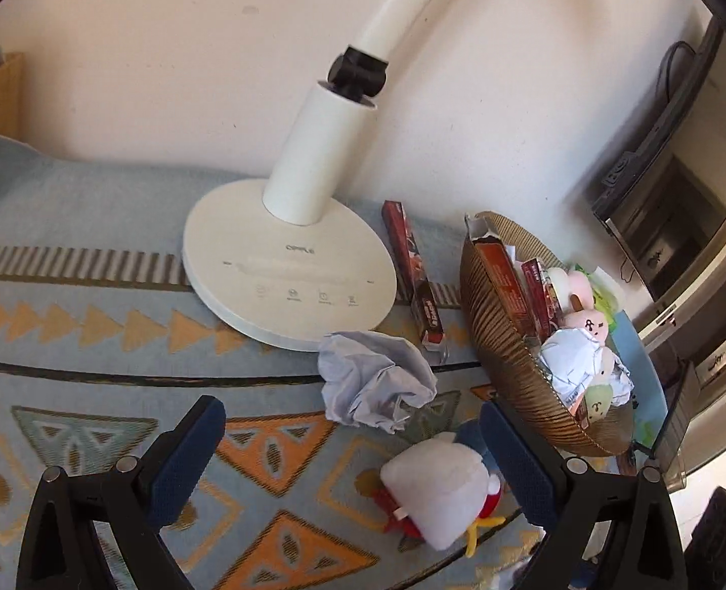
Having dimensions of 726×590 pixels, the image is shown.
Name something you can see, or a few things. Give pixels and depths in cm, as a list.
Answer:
- white desk lamp [288,270]: 18.7 cm
- crumpled paper ball [376,379]: 13.2 cm
- plush duck [437,493]: 11.8 cm
- brown woven basket [510,377]: 17.7 cm
- long red box [412,276]: 24.6 cm

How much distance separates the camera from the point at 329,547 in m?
0.109

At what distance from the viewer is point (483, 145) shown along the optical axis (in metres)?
0.294

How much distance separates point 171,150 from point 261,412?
0.225 meters

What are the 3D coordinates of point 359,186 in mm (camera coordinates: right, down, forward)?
(-3, -110, 302)

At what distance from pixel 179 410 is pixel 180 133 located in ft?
0.705

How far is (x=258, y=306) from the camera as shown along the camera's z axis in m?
0.160

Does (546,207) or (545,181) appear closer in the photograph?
(545,181)

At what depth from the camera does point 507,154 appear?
1.007ft

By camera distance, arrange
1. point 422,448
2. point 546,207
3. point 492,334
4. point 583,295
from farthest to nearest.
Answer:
1. point 546,207
2. point 583,295
3. point 492,334
4. point 422,448

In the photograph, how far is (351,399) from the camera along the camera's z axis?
138 millimetres

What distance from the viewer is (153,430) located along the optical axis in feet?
0.347

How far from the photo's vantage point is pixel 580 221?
44.2 cm

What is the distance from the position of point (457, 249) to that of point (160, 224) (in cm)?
30.5

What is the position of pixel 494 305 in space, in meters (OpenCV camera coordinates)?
(0.082, 0.006, 0.183)

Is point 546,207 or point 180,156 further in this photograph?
point 546,207

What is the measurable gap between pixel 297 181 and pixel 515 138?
257mm

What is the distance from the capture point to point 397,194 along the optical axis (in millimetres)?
323
